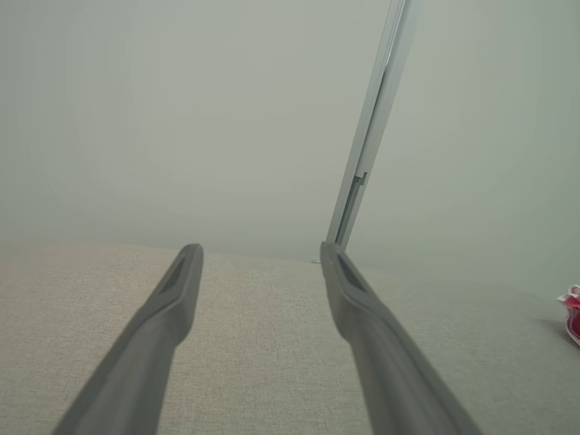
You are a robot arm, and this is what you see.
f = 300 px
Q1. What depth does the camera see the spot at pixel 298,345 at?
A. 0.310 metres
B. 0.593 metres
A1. A. 0.310 metres

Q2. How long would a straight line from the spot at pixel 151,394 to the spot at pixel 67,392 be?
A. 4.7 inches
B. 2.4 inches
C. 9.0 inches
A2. C. 9.0 inches

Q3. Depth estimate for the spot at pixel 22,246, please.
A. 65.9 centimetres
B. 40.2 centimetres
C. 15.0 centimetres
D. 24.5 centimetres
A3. B. 40.2 centimetres

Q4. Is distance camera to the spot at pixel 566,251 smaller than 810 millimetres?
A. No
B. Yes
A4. A. No

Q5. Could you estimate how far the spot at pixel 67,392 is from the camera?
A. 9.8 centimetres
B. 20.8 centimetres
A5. B. 20.8 centimetres

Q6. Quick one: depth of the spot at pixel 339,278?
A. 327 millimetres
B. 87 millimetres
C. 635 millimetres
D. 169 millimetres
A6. B. 87 millimetres

